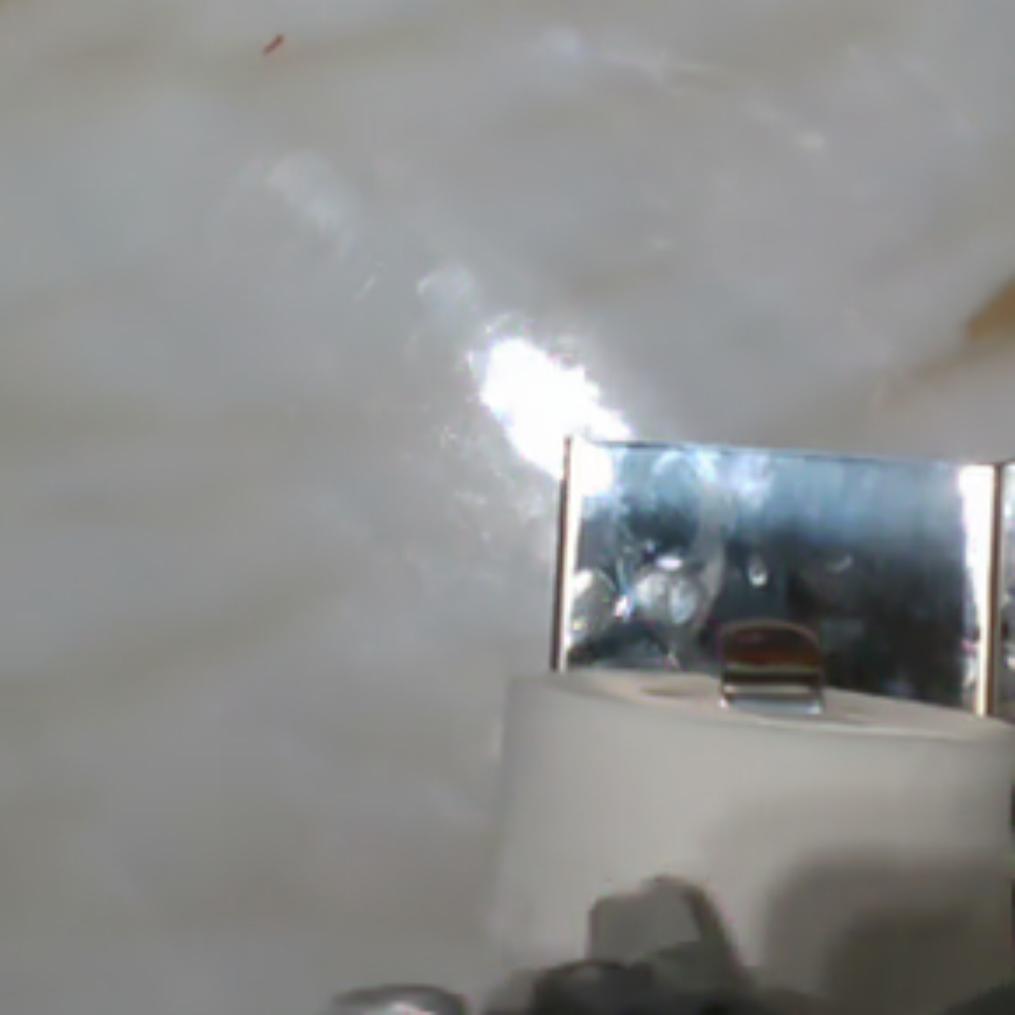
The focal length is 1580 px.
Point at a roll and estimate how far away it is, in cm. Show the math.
Position in the image: (824, 817)
Edges: (503, 828), (1008, 881)
Apparent size = √((1008 - 503)² + (881 - 828)²) = 508 px
Physical size ≈ 8.1 cm
Depth = focal length × physical size / apparent size = 1580 × 8.1 / 508 = 25.2 cm
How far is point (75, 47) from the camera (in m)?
0.368
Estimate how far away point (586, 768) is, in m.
0.246
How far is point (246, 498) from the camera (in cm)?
36.0
